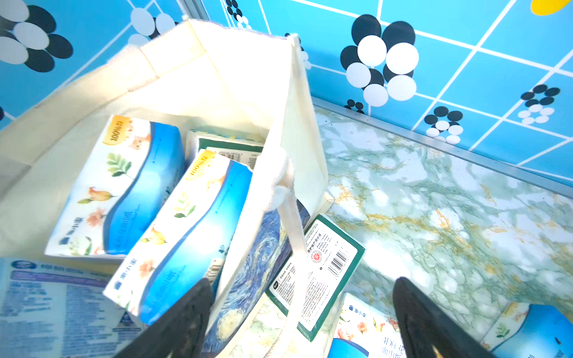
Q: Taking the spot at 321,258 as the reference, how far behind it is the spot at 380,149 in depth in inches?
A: 5.3in
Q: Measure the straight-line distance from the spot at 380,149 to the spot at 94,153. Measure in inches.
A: 17.7in
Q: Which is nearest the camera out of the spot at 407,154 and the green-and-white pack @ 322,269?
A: the green-and-white pack @ 322,269
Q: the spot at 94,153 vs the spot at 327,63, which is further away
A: the spot at 327,63
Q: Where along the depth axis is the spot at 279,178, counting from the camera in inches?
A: 5.1in
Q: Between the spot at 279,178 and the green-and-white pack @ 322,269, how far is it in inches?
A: 8.4in
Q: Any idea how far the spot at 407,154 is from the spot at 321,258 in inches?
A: 11.0in
